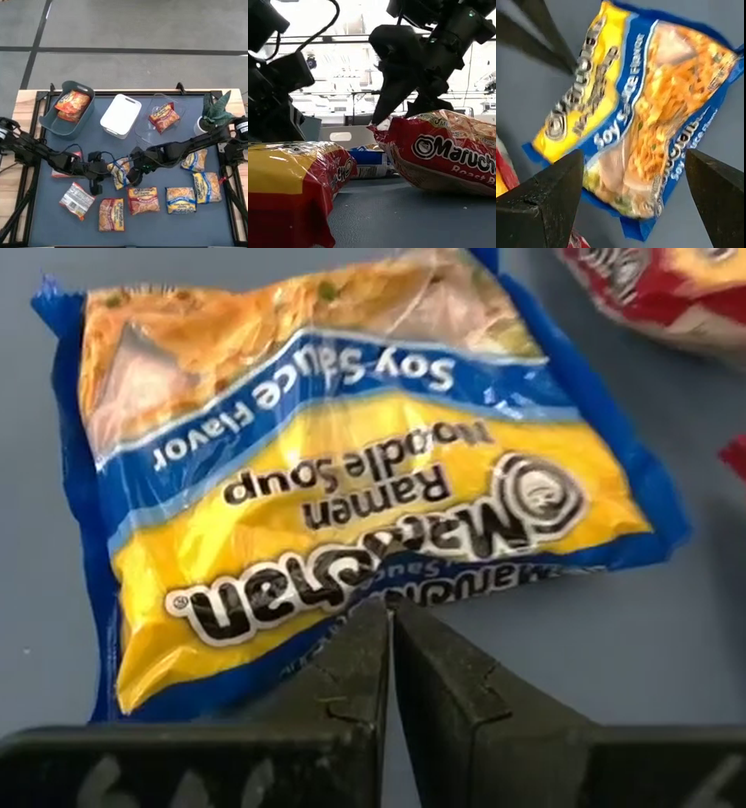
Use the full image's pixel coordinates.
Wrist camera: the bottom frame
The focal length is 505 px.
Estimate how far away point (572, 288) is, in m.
0.185
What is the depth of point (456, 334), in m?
0.130
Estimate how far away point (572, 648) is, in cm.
12.6
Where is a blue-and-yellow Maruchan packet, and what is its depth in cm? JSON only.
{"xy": [356, 466], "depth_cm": 11.4}
